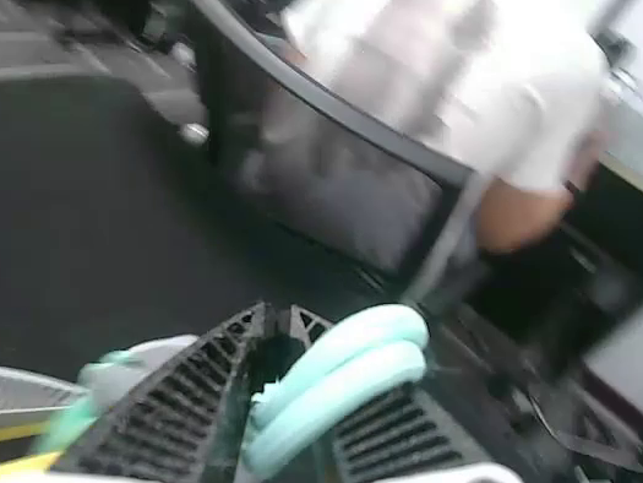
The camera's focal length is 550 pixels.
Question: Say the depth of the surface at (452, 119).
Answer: 65.4 cm

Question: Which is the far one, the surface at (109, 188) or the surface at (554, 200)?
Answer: the surface at (554, 200)

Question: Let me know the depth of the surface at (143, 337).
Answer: 48.0 cm

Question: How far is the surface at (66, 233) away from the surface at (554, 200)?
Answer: 56.2 cm

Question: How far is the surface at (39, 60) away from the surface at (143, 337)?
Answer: 166.8 cm

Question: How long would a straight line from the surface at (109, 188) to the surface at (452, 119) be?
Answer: 39.7 cm

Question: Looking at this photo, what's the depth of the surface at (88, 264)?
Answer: 51.7 cm

